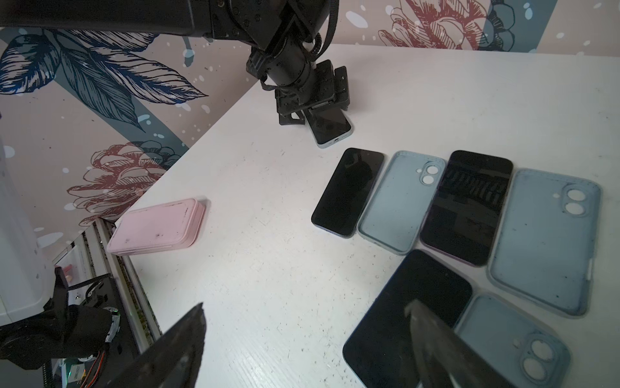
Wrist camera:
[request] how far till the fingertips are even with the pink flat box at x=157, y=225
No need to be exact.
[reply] 284 mm.
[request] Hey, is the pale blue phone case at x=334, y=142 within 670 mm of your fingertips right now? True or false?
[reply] True.
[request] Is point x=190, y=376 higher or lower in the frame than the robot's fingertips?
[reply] Lower.
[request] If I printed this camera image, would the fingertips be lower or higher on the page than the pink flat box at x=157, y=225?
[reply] Lower.
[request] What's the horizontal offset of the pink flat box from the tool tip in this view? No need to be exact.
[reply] 294 mm left.
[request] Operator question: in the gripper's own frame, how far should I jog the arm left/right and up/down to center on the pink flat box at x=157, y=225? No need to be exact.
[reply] 294 mm left and 154 mm down.
